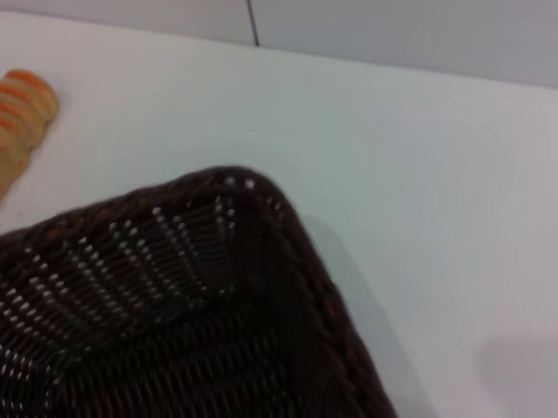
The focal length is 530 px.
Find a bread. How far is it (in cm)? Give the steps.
Position in the image: (23, 76)
Opposite edges: (13, 69), (58, 108)
Size in pixels = √((58 − 13)² + (108 − 69)²) = 60 px
Physical size ≈ 4.7 cm
Distance = focal length × physical size / size in pixels = 530 × 4.7 / 60 = 41.5 cm
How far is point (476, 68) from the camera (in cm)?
41.4
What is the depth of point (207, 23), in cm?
47.2
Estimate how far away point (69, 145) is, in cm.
42.9
